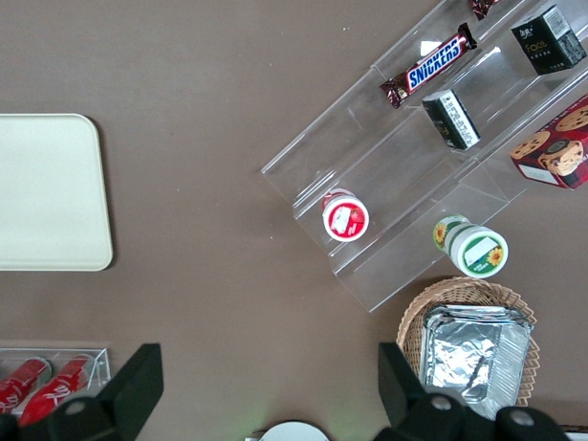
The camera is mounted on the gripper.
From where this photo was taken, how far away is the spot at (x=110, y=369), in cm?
71.0
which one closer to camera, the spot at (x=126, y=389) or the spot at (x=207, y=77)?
spot at (x=126, y=389)
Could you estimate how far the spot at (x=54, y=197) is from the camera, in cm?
62.6
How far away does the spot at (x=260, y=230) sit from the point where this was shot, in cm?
62.8
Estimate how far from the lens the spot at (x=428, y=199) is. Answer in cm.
59.8
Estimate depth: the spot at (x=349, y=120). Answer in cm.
57.3
